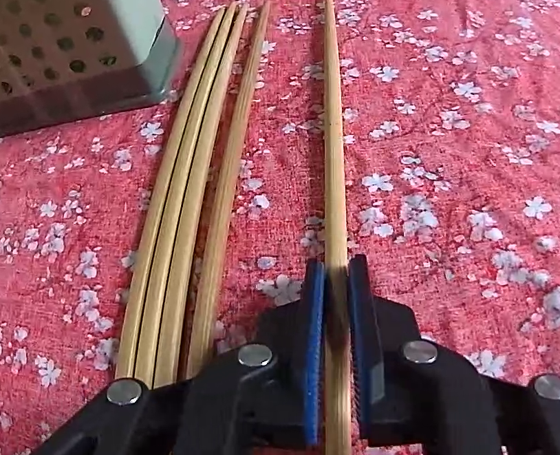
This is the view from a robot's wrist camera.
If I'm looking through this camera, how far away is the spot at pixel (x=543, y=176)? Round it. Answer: 14 cm
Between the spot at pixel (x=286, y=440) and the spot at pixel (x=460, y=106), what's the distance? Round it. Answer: 15 cm
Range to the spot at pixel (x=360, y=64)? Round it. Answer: 19 cm
